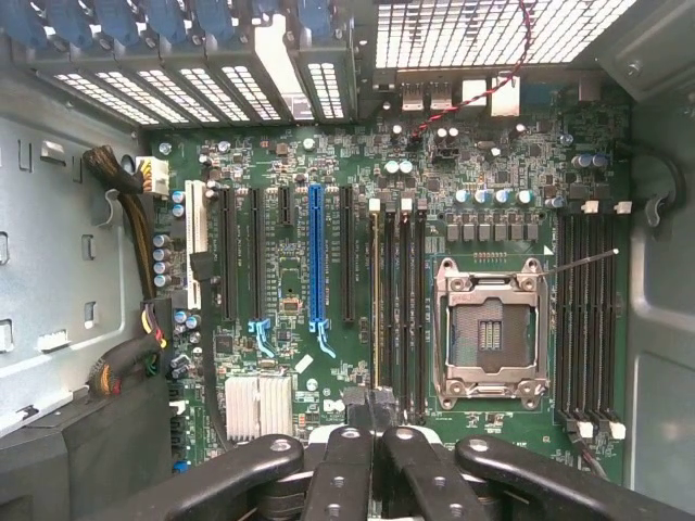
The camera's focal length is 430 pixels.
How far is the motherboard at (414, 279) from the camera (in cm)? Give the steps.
Physical size ≈ 31.9 cm
Edge pixels: (157, 273), (625, 284)
Size in pixels = √((625 − 157)² + (284 − 273)²) = 468 px
Depth = focal length × physical size ÷ size in pixels = 430 × 31.9 ÷ 468 = 29.3 cm
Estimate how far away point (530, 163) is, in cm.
28.4
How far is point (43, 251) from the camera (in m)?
0.208
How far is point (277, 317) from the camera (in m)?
0.298
